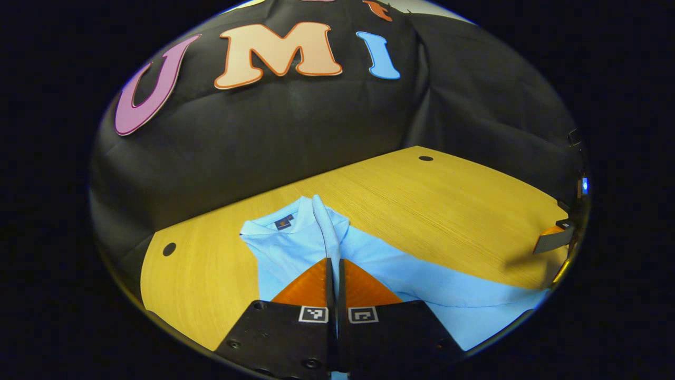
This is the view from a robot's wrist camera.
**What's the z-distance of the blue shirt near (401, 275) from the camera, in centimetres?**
Roughly 16.0 cm from the viewpoint.

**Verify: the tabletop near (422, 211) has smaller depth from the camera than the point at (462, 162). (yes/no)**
yes

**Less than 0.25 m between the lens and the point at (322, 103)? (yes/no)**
no

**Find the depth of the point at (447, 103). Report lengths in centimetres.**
It's roughly 45.3 cm from the lens.

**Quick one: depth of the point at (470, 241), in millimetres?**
Around 182 mm.

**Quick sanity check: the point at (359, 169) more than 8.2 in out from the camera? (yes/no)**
yes

